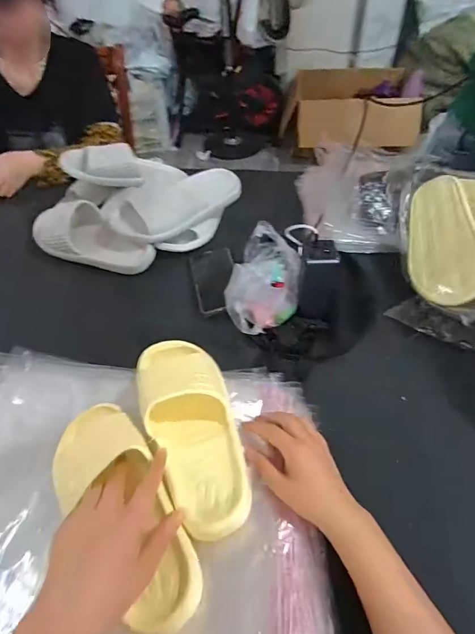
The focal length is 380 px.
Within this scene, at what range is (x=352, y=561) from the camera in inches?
14.12

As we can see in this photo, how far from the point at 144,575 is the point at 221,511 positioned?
3.82 inches

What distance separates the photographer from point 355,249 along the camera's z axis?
2.481 feet

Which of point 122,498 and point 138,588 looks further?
point 122,498

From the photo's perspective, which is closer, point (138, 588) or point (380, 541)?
point (138, 588)

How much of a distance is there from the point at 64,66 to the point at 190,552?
125.2 cm

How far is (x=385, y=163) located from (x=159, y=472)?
2.692 ft

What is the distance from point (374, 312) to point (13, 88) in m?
1.130

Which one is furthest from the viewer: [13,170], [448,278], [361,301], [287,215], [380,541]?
[287,215]

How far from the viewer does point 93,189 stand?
84.3 centimetres

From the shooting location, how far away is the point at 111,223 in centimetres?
74.0

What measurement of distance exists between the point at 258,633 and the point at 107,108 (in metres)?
1.354

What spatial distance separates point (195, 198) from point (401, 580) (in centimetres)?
65.8

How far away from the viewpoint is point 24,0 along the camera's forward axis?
0.966m

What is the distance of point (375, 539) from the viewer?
361mm

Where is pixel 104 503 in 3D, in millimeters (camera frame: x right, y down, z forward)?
(-123, 173, 356)

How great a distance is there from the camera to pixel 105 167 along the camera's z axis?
0.774 m

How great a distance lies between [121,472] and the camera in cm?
38.7

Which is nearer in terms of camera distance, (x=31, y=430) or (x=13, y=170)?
(x=31, y=430)

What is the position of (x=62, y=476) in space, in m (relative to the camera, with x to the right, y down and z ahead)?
(-0.199, 0.181, 0.436)

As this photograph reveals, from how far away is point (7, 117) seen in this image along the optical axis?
1.107 metres

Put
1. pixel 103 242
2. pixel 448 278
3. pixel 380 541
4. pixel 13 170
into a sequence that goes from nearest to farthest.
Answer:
pixel 380 541, pixel 448 278, pixel 103 242, pixel 13 170

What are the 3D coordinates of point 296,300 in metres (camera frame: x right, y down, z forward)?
(0.096, -0.027, 0.622)
